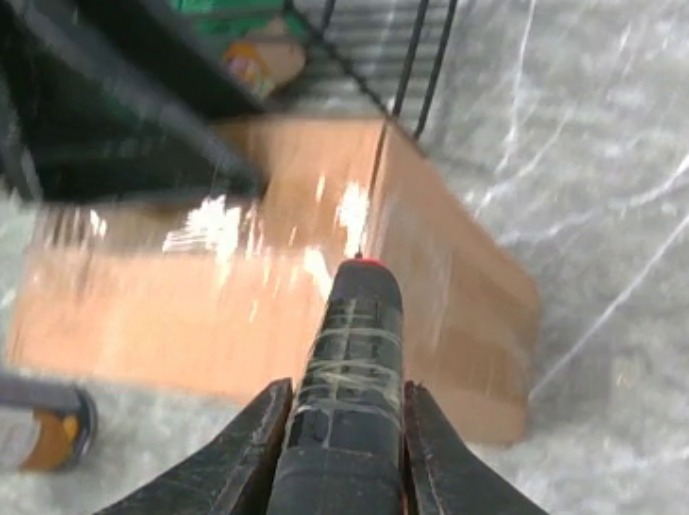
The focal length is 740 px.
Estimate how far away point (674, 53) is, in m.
0.44
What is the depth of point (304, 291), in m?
0.25
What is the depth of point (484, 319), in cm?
34.2
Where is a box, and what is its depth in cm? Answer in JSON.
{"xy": [201, 300], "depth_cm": 26.6}
